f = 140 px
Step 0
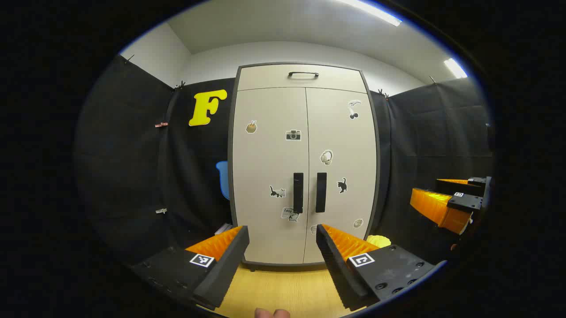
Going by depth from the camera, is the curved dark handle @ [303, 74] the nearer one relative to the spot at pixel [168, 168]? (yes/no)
yes
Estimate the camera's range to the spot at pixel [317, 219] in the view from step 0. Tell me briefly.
It's about 17.8 inches away.
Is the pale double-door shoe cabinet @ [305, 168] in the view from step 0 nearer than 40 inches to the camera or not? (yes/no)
yes
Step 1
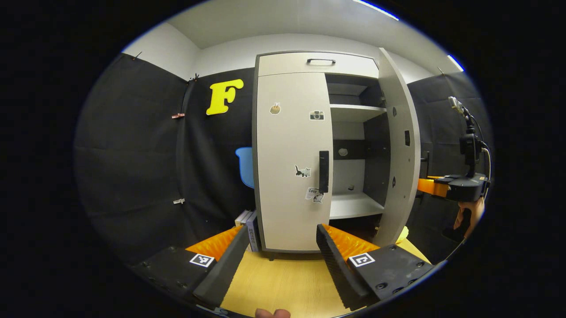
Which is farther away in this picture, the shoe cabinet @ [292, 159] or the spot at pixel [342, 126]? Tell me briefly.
That would be the spot at pixel [342, 126].
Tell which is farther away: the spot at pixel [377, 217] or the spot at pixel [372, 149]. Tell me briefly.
The spot at pixel [372, 149] sits farther back.
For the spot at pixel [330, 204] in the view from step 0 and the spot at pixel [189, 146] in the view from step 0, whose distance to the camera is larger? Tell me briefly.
It would be the spot at pixel [189, 146] in the view from step 0.
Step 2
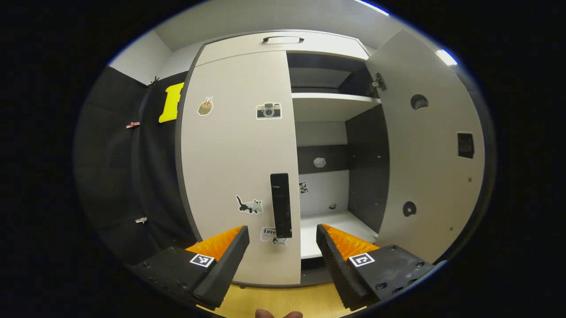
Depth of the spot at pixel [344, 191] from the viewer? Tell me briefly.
Looks like 22.8 inches.
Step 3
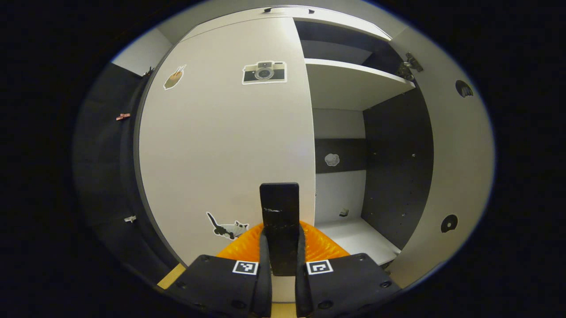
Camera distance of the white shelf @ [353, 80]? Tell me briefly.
Roughly 8.2 inches.
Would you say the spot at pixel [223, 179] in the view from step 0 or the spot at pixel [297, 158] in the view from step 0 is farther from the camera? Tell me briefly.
the spot at pixel [223, 179] in the view from step 0
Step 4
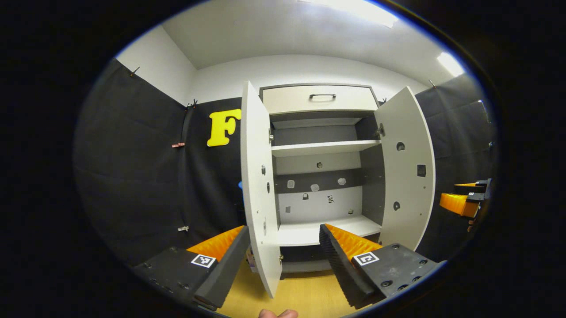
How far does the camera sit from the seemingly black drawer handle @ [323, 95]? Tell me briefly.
I'd say 21.4 inches.
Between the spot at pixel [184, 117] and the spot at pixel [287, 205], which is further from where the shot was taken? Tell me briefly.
The more distant is the spot at pixel [184, 117].
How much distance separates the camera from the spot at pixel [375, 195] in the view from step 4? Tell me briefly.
22.9 inches, roughly.
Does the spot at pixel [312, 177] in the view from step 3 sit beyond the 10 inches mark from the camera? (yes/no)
no
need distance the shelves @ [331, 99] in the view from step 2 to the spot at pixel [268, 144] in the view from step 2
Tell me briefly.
Around 8.1 inches, point to point.
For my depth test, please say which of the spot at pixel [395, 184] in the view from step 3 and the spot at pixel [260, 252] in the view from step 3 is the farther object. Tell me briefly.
It's the spot at pixel [395, 184] in the view from step 3.
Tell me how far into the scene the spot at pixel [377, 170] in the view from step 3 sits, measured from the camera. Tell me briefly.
It's roughly 14.3 inches from the lens.
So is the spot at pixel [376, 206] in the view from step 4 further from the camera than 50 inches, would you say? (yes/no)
no
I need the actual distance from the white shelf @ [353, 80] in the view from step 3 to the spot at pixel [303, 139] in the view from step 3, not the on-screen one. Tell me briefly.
Straight line: 8.1 inches.
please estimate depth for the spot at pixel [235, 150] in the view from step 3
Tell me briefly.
The camera is 5.7 inches from the spot at pixel [235, 150] in the view from step 3.
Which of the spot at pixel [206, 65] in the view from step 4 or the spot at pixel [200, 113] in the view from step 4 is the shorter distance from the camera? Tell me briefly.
The spot at pixel [200, 113] in the view from step 4.
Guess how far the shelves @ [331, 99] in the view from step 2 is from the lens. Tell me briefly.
Roughly 12.1 inches.
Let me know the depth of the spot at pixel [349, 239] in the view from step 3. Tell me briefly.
It's about 13.0 inches away.
